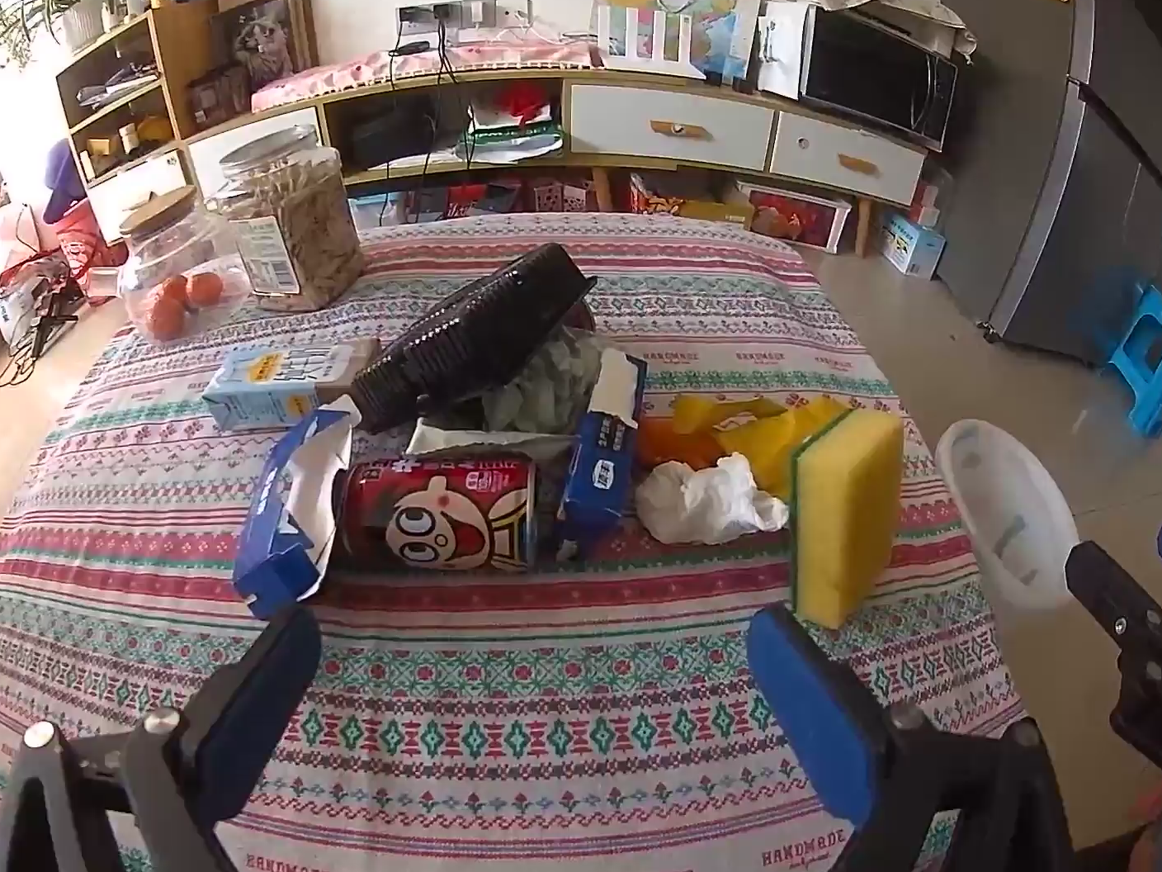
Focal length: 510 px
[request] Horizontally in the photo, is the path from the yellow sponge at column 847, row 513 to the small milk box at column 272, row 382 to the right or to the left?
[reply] Left.
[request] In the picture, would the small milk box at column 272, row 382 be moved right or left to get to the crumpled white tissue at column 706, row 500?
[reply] Right.
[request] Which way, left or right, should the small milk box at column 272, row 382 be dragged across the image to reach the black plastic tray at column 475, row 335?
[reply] Right.
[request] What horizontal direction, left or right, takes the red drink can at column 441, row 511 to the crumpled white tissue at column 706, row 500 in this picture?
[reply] Right.
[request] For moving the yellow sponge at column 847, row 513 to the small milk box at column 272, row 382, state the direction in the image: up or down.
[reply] Up.
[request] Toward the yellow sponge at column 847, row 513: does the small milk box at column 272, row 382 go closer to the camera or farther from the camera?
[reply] Closer.
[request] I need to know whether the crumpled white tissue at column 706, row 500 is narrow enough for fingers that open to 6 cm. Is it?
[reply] Yep.
